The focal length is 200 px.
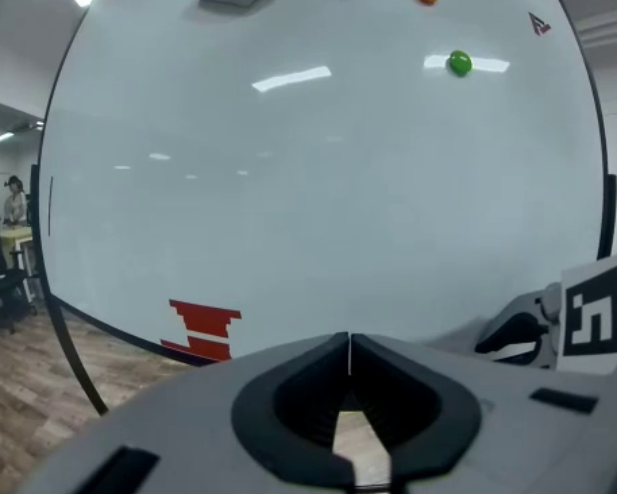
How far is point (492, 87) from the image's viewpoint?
0.455ft

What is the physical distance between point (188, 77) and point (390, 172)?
0.886 ft

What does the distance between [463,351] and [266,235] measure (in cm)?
29.2

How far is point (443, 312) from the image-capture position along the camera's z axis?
20.3 cm

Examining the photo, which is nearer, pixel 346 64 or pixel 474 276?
pixel 346 64

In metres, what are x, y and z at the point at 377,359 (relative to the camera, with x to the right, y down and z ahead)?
(0.028, 0.050, 0.080)

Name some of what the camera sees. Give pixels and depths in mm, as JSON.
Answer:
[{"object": "whiteboard", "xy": [322, 157], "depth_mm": 190}]

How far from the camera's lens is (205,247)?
0.229m

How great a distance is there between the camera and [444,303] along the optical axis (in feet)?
0.656

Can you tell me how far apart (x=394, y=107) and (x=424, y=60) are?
0.254 ft

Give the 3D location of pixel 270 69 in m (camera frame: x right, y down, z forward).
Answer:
(-0.050, -0.190, 0.179)

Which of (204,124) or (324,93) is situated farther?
(204,124)

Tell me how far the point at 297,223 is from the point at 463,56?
0.900 feet

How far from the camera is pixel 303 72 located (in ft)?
0.574

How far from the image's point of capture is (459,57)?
0.437 ft

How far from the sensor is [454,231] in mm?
183

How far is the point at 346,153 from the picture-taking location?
0.186 meters
